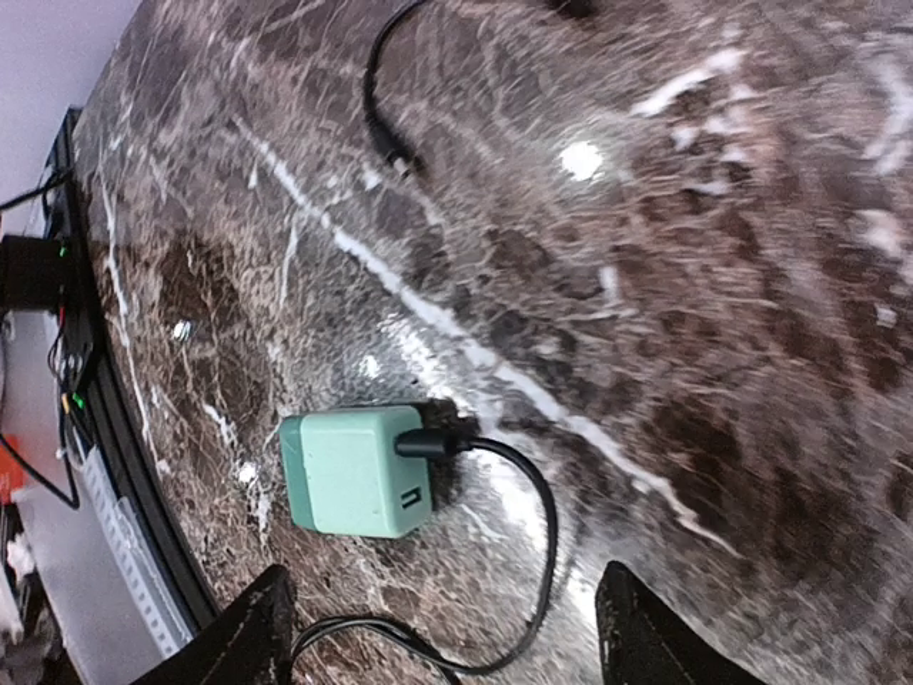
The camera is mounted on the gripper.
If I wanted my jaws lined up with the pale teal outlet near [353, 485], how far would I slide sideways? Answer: Left: 2.8 centimeters.
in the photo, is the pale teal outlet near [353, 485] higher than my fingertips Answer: Yep.
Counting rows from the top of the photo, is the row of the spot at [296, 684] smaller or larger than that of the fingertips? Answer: Larger.
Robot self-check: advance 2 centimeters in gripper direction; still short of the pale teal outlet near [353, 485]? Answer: Yep.
